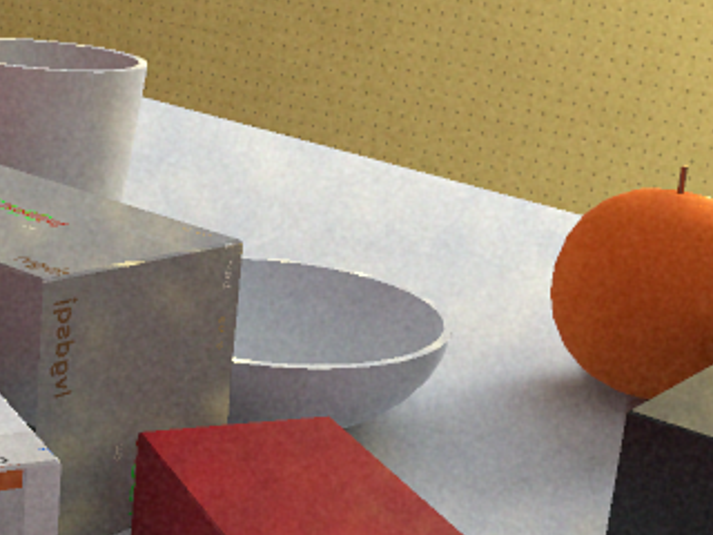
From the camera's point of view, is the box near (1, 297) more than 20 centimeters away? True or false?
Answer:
true
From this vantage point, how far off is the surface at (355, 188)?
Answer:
82.5 centimeters
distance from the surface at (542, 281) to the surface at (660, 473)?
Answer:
29.9 centimeters
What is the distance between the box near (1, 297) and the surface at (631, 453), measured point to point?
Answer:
16.9 centimeters
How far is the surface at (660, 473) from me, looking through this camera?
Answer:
37.3 centimeters
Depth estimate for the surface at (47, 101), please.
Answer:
46.6 centimeters
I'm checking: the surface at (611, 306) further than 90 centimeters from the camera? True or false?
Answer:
false
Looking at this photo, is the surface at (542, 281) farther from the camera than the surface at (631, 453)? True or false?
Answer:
true
